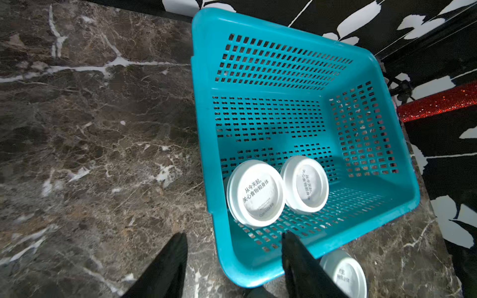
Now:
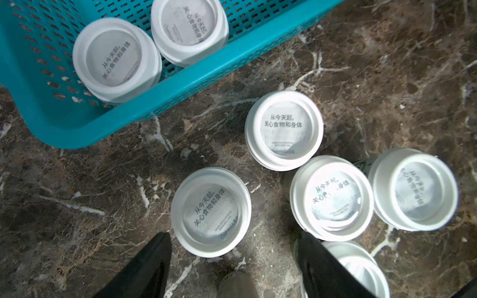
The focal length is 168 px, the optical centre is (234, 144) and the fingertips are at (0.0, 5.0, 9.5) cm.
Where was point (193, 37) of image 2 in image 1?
[304, 193]
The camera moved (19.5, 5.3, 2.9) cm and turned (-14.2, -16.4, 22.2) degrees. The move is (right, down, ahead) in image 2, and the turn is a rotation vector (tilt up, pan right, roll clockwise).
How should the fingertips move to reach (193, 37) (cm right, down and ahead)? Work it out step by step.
In image 1: (304, 193)
Lens distortion: small
Without the rotation = (304, 193) rotated by (14.2, 16.4, -22.2) degrees = (375, 111)
Disparity in x = 375 - 193 = 182 px
Pixels from centre = 375 - 234 = 141 px
Depth = (focal length · move right - pixels from centre · move ahead) / disparity = (168 · 19.5 - 141 · 2.9) / 182 = (3276 - 408.9) / 182 = 2867.1 / 182 = 15.8 cm
Right of the camera ≈ -3.9 cm
Down from the camera ≈ -9.4 cm
From the fingertips = (right, down, depth) - fingertips = (-3.9, -9.4, 15.8) - (0.0, 5.0, 9.5) = (-3.9, -14.4, 6.3) cm
Would the fingertips close on that exact spot? no
